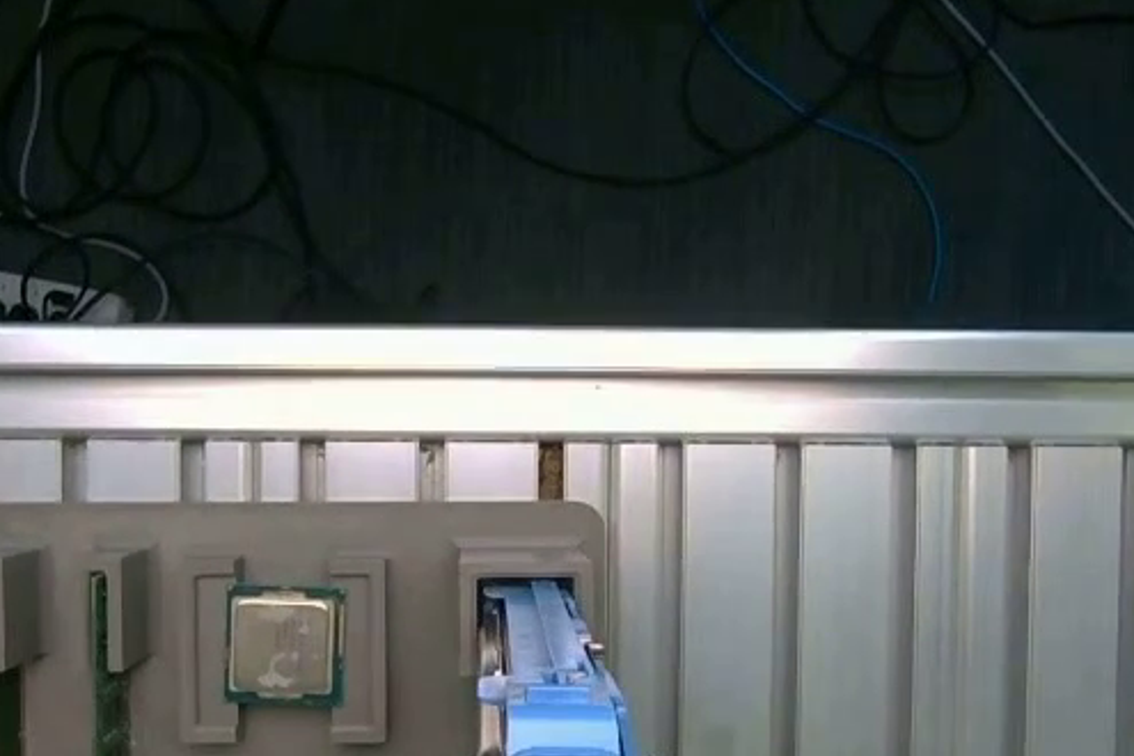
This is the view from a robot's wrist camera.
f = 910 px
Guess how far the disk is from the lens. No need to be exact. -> roughly 19 centimeters
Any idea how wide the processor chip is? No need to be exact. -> roughly 3 centimeters
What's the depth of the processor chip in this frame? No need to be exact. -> roughly 28 centimeters
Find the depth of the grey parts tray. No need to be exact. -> roughly 29 centimeters
